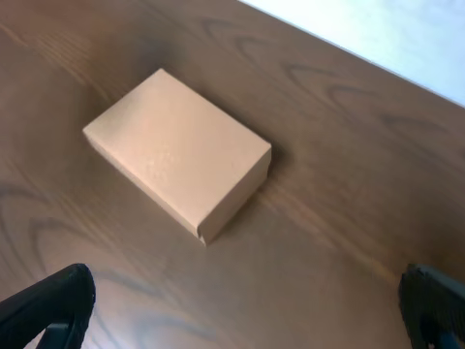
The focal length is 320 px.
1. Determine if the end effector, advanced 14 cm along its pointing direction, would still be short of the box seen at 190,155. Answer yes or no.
yes
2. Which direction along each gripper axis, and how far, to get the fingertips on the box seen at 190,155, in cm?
6.6 left / 6.6 down / 27.8 forward
